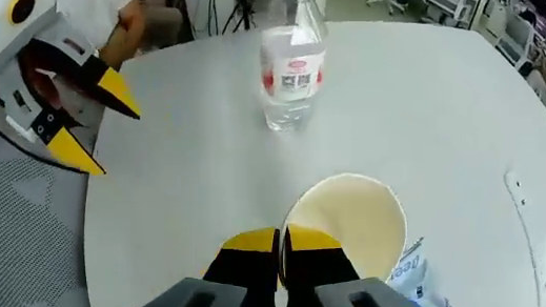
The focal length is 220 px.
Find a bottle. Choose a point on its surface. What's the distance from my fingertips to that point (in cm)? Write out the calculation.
Where the fingertips would meet: pixel (293, 218), depth ≈ 12.8 cm
Bottle: pixel (291, 43), depth ≈ 15.6 cm
Forward = object depth - fingertip depth = 15.6 - 12.8 = 2.8 cm
Right of the fingertips ≈ 0.1 cm
Down from the fingertips ≈ -11.7 cm
Straight-line distance = sqrt(forward^2 + right^2 + down^2) = sqrt(2.8^2 + 0.1^2 + (-11.7)^2) = 12.0 cm
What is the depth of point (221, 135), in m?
0.250
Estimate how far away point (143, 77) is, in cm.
32.7
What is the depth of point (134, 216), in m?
0.184
